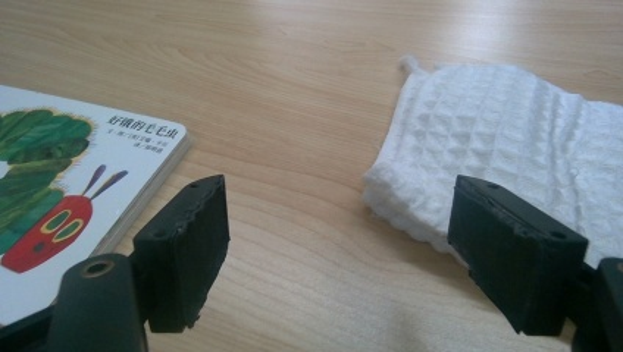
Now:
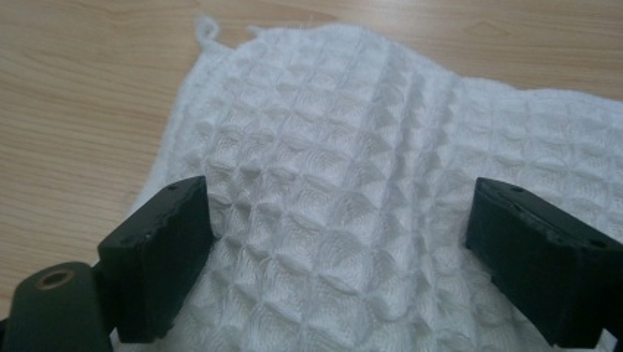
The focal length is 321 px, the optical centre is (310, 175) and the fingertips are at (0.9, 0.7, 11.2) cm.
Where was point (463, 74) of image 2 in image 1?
[586, 98]
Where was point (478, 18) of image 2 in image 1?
[594, 68]
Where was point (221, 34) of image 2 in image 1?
[420, 64]
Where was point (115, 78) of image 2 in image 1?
[352, 84]
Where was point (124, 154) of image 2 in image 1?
[367, 121]
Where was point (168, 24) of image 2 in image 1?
[377, 59]
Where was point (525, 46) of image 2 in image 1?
out of view
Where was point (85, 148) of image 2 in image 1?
[344, 116]
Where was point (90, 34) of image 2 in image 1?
[331, 61]
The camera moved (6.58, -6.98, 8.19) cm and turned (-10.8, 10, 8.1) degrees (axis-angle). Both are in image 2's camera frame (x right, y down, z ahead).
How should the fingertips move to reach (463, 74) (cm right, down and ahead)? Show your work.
In image 1: (586, 98)
Lens distortion: small
Without the rotation = (586, 98) rotated by (10.8, -10, -8.1) degrees = (499, 11)
Parallax in y = 11 - 74 = -63 px
Pixels from centre = 11 - 175 = -164 px
Depth = (focal length * move down - pixels from centre * move ahead) / parallax = (321 * (-6.98) - (-164) * 8.19) / (-63) = (-2240.58 - (-1343.16)) / (-63) = -897.42 / (-63) = 14.2 cm
Right of the camera = (x - centre x) * depth / focal length = (463 - 310) * 14.2 / 321 = 6.8 cm
Down from the camera = (y - centre y) * depth / focal length = (74 - 175) * 14.2 / 321 = -4.5 cm
Offset = (right, down, depth) - fingertips = (6.8, -4.5, 14.2) - (0.9, 0.7, 11.2) = (5.9, -5.2, 3.0) cm
Would closing now pinch that exact spot? no
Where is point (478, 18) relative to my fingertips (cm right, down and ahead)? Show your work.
In image 1: (594, 68)
Lens distortion: small
Without the rotation = (594, 68) rotated by (10.8, -10, -8.1) degrees = (506, -21)
Parallax in y = -21 - 18 = -39 px
Pixels from centre = -21 - 175 = -196 px
Depth = (focal length * move down - pixels from centre * move ahead) / parallax = (321 * (-6.98) - (-196) * 8.19) / (-39) = (-2240.58 - (-1605.24)) / (-39) = -635.34 / (-39) = 16.3 cm
Right of the camera: about 8.6 cm
Down from the camera: about -8.2 cm
Offset = (right, down, depth) - fingertips = (8.6, -8.2, 16.3) - (0.9, 0.7, 11.2) = (7.7, -8.9, 5.1) cm
Would closing now pinch that exact spot? no
